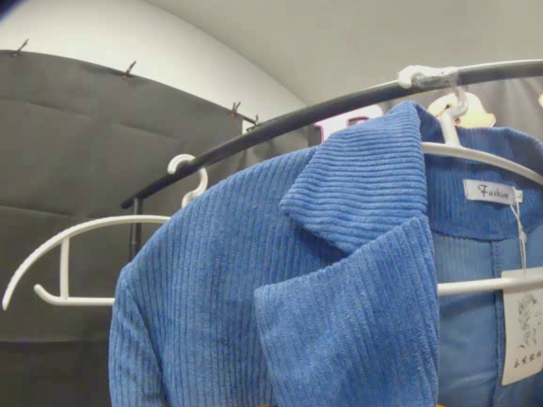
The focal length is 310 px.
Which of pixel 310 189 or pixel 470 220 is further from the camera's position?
pixel 470 220

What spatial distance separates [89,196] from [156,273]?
876 mm

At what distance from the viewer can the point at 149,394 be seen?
0.111 metres

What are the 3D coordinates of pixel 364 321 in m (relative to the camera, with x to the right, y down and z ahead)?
(0.031, 0.045, 0.091)

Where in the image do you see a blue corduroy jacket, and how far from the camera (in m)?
[294, 305], 0.106 m

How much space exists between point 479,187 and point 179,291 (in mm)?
200

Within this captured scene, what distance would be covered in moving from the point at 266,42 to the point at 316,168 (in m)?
2.361

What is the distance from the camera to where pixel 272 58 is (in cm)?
222.8

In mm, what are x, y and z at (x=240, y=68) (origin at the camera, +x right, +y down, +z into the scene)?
(-276, -1152, 2043)

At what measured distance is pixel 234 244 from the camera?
14.0 centimetres

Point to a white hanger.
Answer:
(497, 158)

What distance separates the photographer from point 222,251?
138mm

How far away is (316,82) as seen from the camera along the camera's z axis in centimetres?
254.1

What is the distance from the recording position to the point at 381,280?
3.79 inches

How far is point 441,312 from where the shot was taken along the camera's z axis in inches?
5.97

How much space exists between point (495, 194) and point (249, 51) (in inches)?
95.44

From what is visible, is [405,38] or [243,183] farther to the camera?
[405,38]

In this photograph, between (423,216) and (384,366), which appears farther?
(423,216)

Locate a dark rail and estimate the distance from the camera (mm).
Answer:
(530, 71), 156 mm

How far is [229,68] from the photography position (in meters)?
1.916
